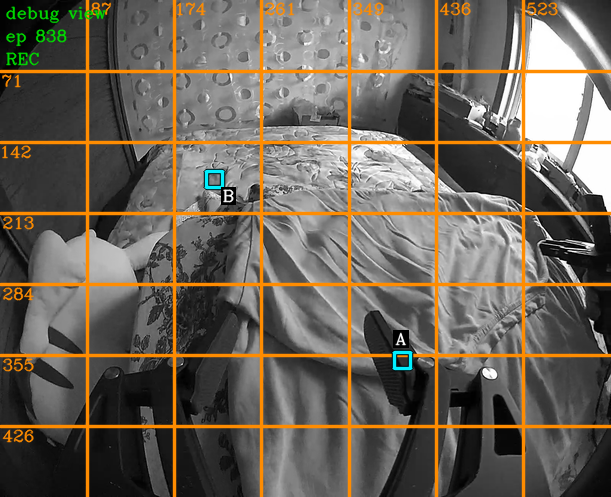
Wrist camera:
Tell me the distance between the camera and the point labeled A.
About 74 mm.
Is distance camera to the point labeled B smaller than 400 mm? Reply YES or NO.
NO
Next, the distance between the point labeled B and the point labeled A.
Looks like 830 mm.
